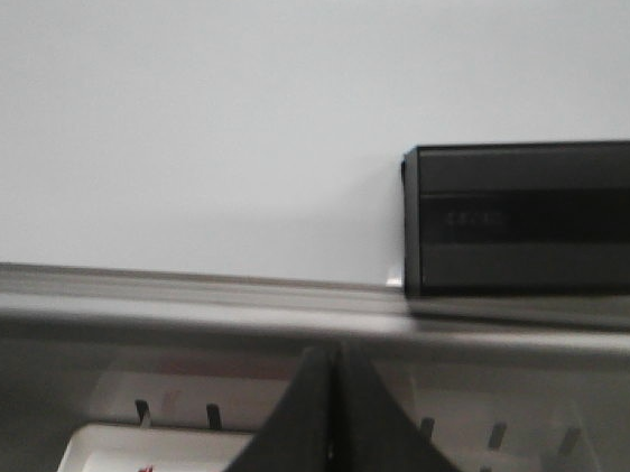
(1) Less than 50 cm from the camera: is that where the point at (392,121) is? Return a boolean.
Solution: true
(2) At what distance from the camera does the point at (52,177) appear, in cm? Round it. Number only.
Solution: 22
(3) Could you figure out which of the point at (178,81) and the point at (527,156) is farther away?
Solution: point at (178,81)
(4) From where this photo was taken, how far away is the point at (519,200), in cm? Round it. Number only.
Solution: 18
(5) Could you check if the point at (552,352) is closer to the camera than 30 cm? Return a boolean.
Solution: true
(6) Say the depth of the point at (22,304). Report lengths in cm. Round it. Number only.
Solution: 21
